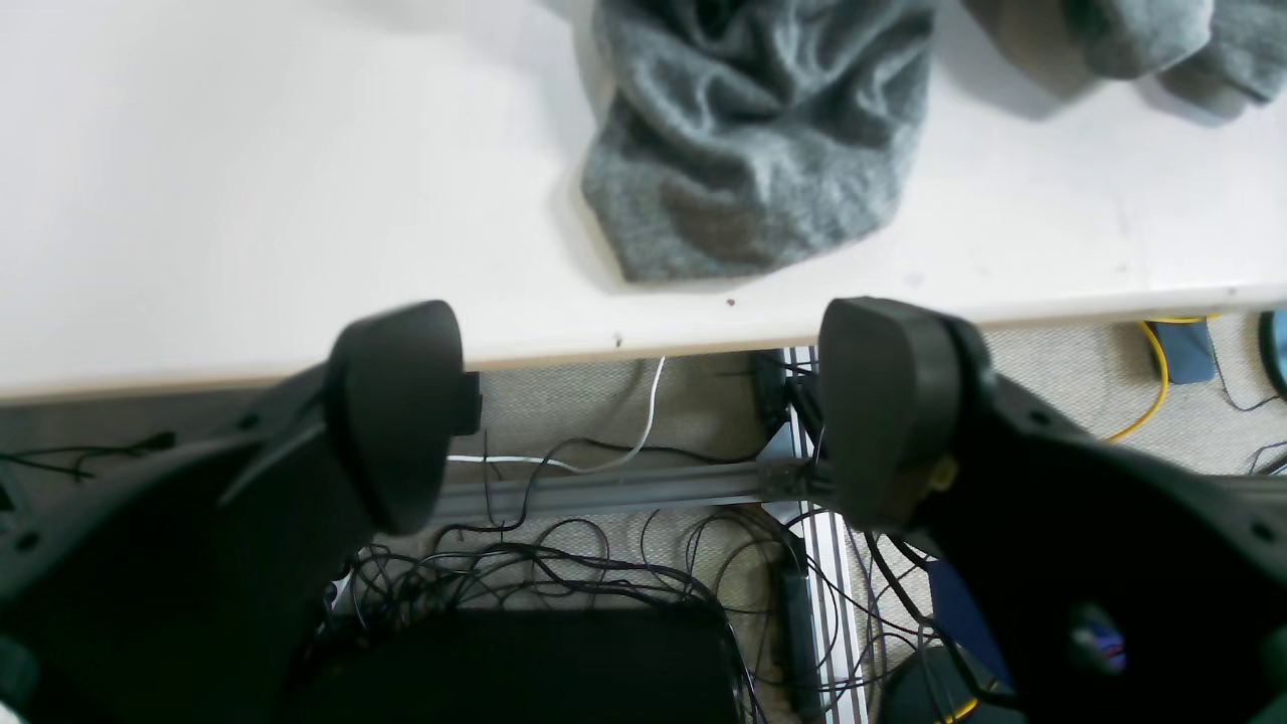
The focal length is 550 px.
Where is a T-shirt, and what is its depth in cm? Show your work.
Position in the image: (754, 152)
Edges: (593, 141), (916, 141)
Size in pixels = 916 − 593 = 323 px
True size ≈ 8.8 cm
Distance from the camera = focal length × true size / size in pixels = 550 × 8.8 / 323 = 15.0 cm
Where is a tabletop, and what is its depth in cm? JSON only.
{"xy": [252, 202], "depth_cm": 17.4}
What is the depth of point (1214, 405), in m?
0.863
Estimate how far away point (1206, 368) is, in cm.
85.7
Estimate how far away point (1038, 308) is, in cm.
15.5
